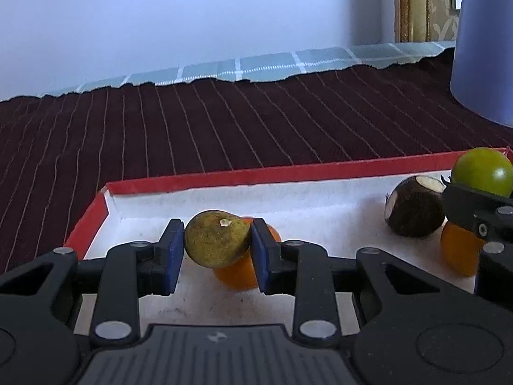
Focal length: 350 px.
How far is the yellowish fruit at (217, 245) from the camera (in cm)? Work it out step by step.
Real span ~ 2.5 cm
Opposite edges: (217, 210), (217, 268)
Span in the image = 268 - 210 = 58 px
Distance from the camera = focal length * real span / span in the image = 350 * 2.5 / 58 = 15.1 cm
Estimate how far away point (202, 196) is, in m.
0.237
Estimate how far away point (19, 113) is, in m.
0.495
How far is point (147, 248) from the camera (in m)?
0.108
